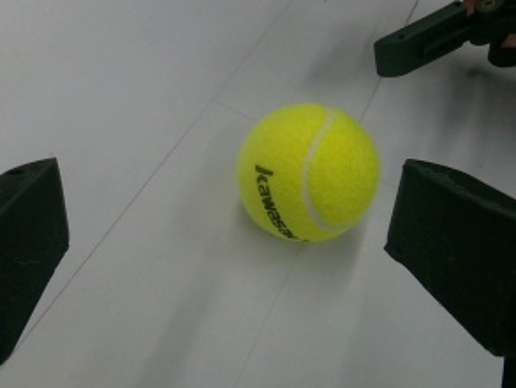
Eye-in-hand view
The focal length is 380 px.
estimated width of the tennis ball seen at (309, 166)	6.2 centimetres
